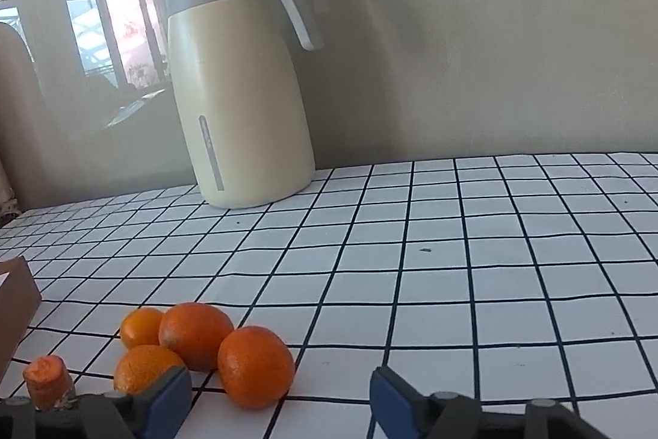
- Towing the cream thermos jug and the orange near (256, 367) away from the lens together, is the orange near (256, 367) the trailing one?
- Yes
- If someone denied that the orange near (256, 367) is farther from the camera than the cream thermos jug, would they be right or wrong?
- Right
